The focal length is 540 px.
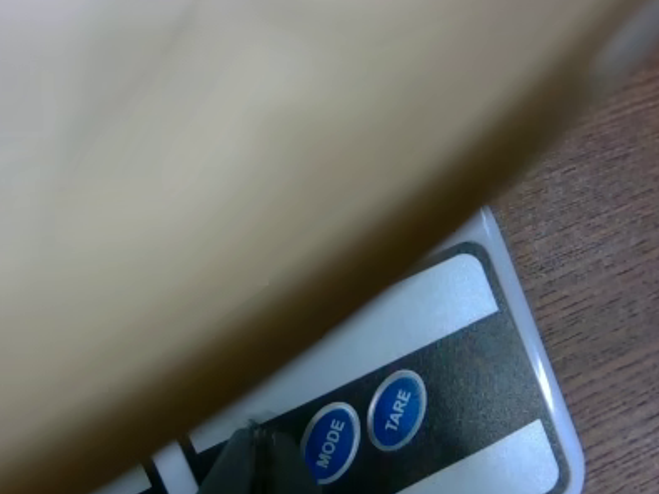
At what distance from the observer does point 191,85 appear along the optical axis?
11.4cm

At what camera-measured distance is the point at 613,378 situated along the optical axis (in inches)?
5.41

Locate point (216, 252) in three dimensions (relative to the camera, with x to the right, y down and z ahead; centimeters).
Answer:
(-2.3, 0.1, 10.9)

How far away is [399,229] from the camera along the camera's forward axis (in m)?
0.120

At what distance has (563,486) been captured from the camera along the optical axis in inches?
4.46

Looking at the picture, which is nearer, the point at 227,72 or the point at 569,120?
the point at 227,72

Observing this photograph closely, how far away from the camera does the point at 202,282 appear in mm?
107

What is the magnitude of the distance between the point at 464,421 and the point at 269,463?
0.143 ft

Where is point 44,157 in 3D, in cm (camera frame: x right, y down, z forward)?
(-5.7, -1.8, 10.3)

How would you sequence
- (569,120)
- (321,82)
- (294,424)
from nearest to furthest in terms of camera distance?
(294,424), (321,82), (569,120)

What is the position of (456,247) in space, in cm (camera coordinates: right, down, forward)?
(2.4, 0.0, 11.0)

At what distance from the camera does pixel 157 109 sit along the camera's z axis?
0.364 feet

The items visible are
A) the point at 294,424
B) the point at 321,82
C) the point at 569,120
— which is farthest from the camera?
the point at 569,120

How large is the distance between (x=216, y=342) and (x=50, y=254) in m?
0.037

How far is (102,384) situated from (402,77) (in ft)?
0.310

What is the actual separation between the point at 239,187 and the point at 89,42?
0.141 ft

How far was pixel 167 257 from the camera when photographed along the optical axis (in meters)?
0.106

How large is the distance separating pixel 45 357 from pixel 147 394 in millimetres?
20

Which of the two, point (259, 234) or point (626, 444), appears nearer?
point (259, 234)

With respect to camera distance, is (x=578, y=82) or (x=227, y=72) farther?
(x=578, y=82)

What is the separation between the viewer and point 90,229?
103 mm

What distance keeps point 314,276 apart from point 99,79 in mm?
60

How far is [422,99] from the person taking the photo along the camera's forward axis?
13.1 centimetres
